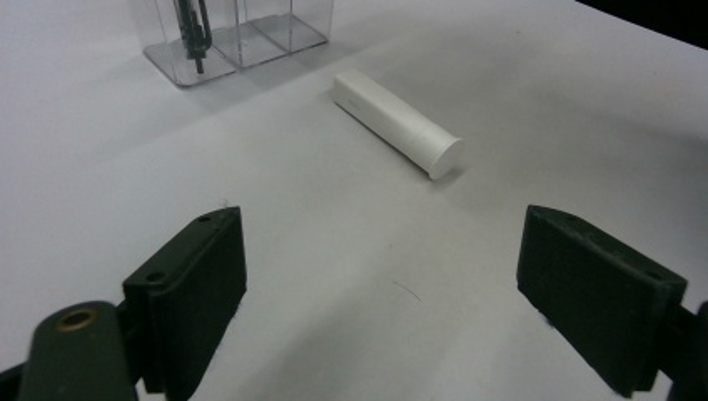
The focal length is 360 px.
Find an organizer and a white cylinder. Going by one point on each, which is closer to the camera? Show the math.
Organizer: pixel (237, 45), depth ≈ 23.3 cm
White cylinder: pixel (398, 122), depth ≈ 20.4 cm
Compare the depths: 20.4 < 23.3
Closer: white cylinder
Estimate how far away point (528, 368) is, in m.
0.145
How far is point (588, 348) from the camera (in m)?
0.076
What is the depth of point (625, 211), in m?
0.214
